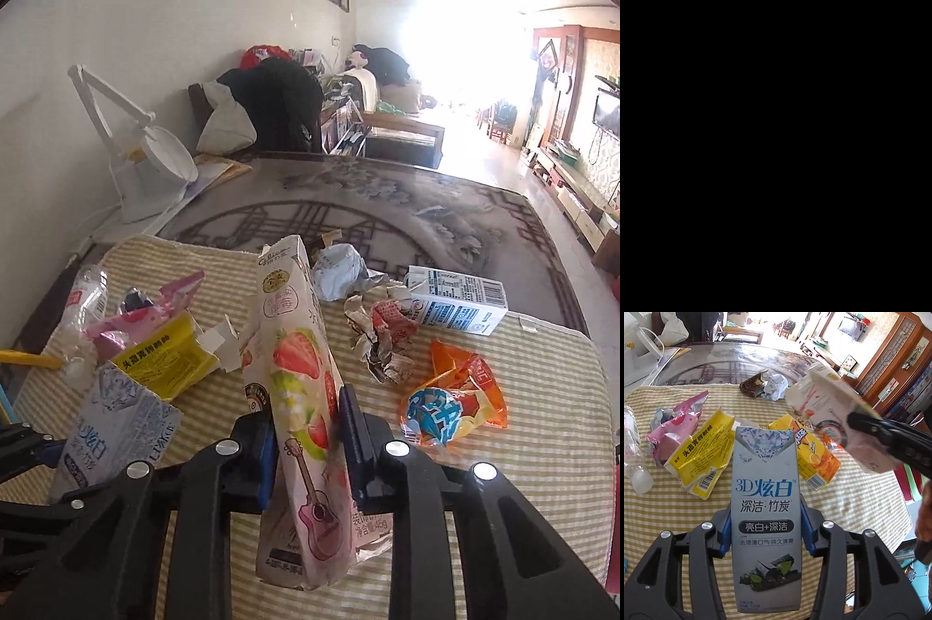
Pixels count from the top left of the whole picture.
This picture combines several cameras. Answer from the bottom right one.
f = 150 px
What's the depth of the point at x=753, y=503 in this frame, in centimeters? 9.3 cm.
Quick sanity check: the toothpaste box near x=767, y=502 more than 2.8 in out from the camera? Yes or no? Yes.
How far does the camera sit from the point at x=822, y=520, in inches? 3.4 in.
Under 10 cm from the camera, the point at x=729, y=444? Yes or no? No.
